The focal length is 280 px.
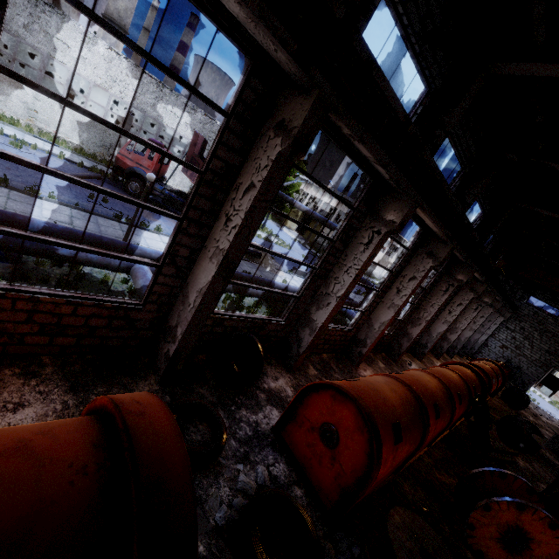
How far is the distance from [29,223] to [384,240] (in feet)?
32.5

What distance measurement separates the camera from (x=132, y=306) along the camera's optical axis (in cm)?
579

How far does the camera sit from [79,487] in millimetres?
2164

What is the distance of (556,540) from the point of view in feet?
19.8

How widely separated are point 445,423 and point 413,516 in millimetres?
3928

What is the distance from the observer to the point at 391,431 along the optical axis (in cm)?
570

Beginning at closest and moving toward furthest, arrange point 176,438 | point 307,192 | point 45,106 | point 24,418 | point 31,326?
point 176,438, point 24,418, point 31,326, point 45,106, point 307,192

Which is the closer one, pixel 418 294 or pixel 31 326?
pixel 31 326

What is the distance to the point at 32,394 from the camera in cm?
470

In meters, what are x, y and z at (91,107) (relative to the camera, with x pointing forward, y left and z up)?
(26.89, 18.11, 16.51)

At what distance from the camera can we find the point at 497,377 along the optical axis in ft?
58.9

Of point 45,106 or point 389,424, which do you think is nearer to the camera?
point 389,424

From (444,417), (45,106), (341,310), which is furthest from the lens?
(45,106)

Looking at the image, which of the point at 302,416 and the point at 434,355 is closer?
the point at 302,416

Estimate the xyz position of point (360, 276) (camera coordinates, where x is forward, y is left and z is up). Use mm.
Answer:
(8609, -2489, 94)

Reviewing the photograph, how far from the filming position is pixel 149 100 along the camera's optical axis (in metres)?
23.2

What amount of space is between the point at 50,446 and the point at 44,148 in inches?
915

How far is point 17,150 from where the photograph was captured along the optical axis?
1542 cm

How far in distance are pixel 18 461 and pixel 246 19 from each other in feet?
17.2

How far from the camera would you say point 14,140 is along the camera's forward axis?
15.6 m

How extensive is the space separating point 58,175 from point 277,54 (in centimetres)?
363

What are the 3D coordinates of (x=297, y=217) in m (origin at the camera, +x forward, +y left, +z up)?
(54.62, -3.50, 12.21)

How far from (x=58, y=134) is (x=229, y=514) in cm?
2750
